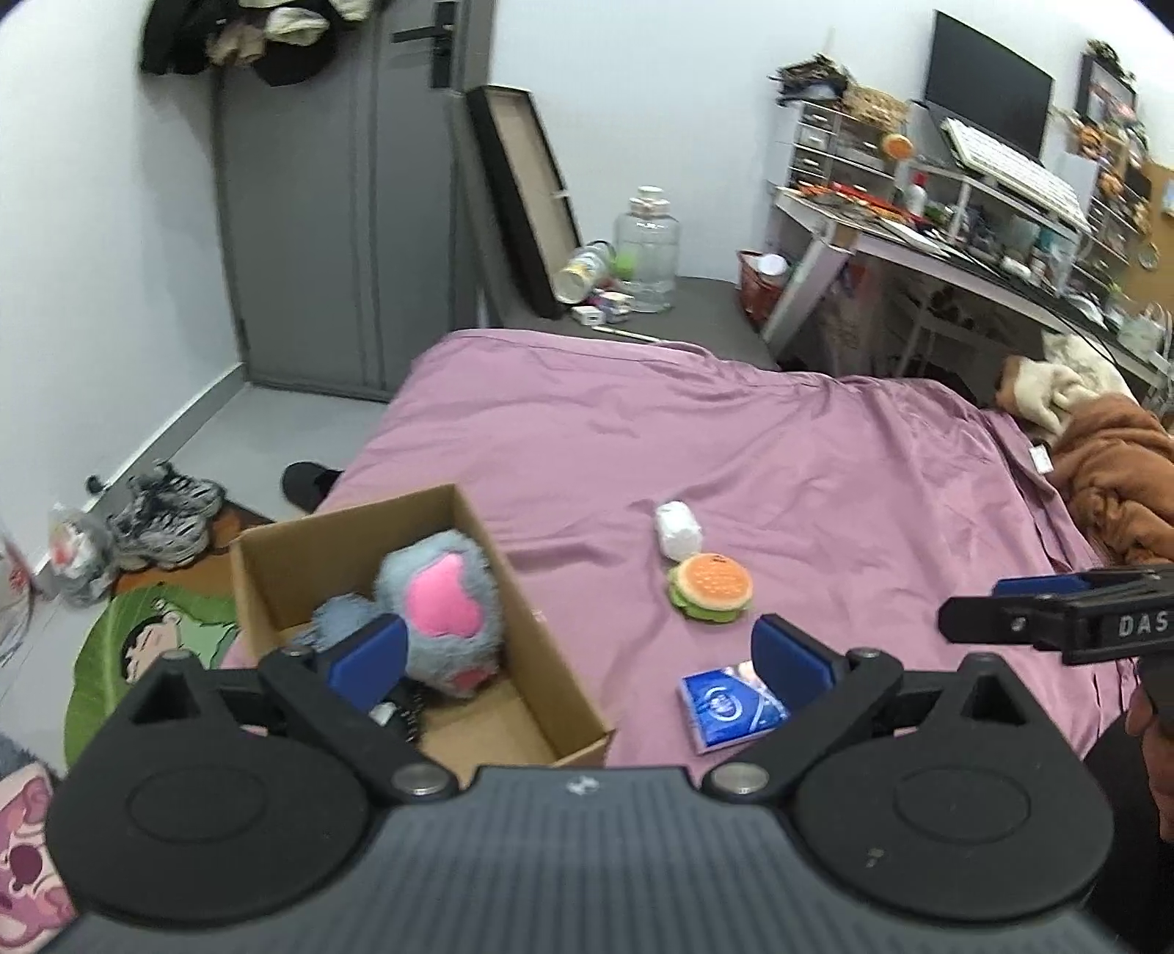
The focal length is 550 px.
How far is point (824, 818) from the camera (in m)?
0.049
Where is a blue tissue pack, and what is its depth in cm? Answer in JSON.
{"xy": [731, 707], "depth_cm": 32.5}
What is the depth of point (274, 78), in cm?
83.4
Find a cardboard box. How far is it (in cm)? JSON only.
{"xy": [532, 717], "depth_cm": 32.9}
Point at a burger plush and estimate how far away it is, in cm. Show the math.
Position in the image: (711, 588)
Edges: (710, 553), (710, 621)
Size in the image = 621 − 553 = 68 px
Actual size ≈ 5.3 cm
Depth = focal length × actual size ÷ size in the image = 550 × 5.3 ÷ 68 = 42.9 cm
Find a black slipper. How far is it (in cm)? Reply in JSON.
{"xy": [307, 481], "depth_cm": 108.0}
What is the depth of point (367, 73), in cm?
91.6
